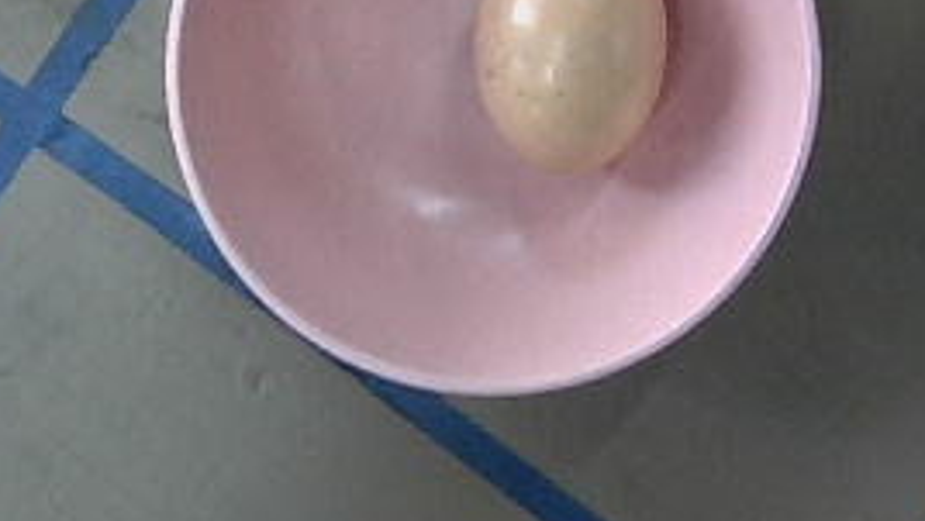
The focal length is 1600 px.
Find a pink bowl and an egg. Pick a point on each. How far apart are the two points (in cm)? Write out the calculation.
Pink bowl: at (364, 198), depth ≈ 37.3 cm
Egg: at (571, 15), depth ≈ 36.3 cm
Offset across the image ≈ 6.4 cm
Depth offset = 37.3 - 36.3 = 1.0 cm
Distance = √(offset across the image² + depth offset²) = √(6.4² + 1.0²) = 6.5 cm
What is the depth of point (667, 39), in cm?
37.0
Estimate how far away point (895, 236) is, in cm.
38.5
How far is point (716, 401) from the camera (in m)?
0.391
